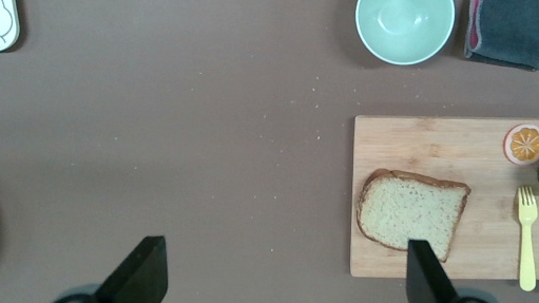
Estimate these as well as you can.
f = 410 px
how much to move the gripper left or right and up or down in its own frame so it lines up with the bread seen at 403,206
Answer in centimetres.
Right 13.1 centimetres; down 12.9 centimetres
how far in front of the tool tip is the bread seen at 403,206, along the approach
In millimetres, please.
377 millimetres
